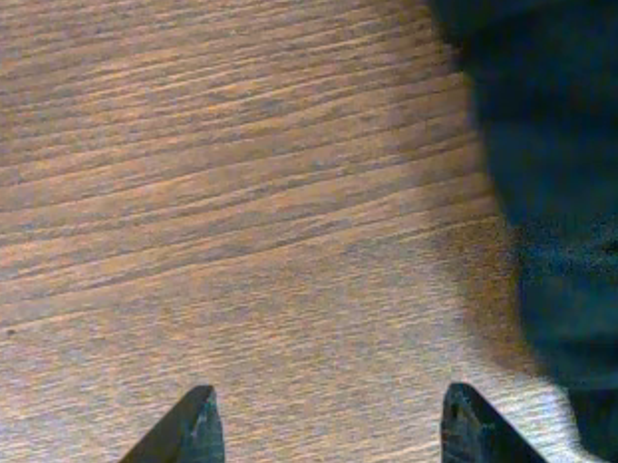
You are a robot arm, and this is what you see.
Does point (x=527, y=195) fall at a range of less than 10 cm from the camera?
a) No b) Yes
a)
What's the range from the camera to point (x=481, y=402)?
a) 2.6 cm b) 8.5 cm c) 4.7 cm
b)
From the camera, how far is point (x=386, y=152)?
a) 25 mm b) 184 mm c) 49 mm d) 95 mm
b)
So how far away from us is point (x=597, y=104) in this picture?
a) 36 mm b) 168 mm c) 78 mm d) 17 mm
b)
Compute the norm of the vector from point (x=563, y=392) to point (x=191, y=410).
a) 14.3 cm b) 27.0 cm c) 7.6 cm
a)
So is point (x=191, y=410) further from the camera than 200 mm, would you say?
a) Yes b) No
b)
